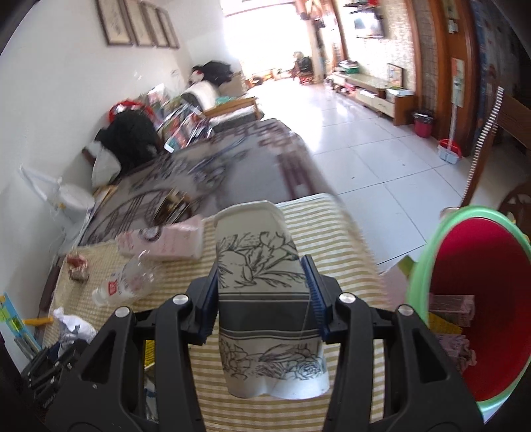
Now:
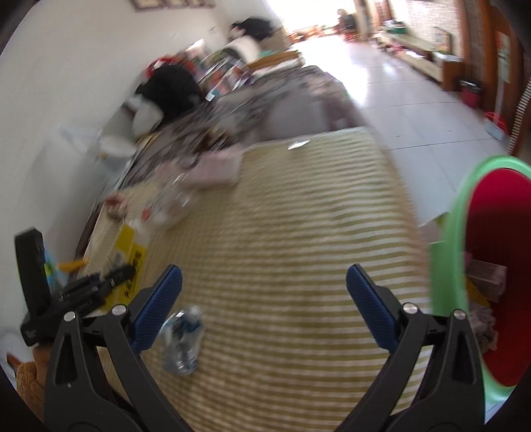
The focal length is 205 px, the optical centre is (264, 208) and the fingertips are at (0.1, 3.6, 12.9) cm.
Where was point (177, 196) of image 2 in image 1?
[142, 274]
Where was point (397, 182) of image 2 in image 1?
[363, 249]
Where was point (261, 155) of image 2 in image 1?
[223, 226]
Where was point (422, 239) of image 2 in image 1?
[389, 293]
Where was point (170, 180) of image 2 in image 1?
[133, 253]
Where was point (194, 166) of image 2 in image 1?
[157, 239]
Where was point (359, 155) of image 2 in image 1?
[323, 225]
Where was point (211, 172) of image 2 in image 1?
[174, 247]
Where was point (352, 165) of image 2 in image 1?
[317, 236]
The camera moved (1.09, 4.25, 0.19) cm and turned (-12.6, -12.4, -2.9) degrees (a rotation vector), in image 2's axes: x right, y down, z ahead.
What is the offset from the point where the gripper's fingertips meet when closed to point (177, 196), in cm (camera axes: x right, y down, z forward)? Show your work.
Same point in image 1: (142, 274)
Lens distortion: too large to triangulate
Estimated depth ≈ 26.6 cm
Right of the camera ≈ -12.1 cm
Down from the camera ≈ -1.7 cm
Offset = (right, down, depth) - fingertips = (-12.1, -1.7, 26.6) - (0.1, 3.6, 12.9) = (-12.2, -5.3, 13.7) cm
Between the fingers? no
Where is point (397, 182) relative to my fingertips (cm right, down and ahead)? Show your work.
Same point in image 1: (363, 249)
Lens distortion: too large to triangulate
Estimated depth ≈ 21.2 cm
Right of the camera ≈ 16.4 cm
Down from the camera ≈ -3.2 cm
Offset = (right, down, depth) - fingertips = (16.4, -3.2, 21.2) - (0.1, 3.6, 12.9) = (16.3, -6.8, 8.3) cm
Between the fingers? no
